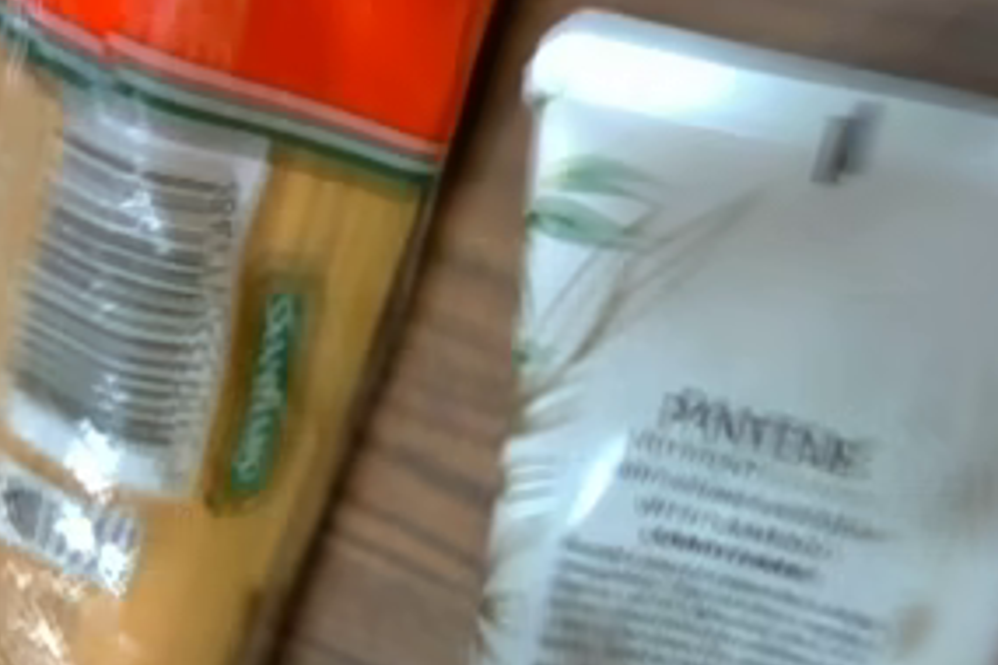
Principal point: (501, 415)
Prompt: What are the coordinates, in cm, of the barcode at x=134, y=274 in a camera-centered frame with axes x right, y down, z forward?
Response: -4.2, -1.6, 13.1

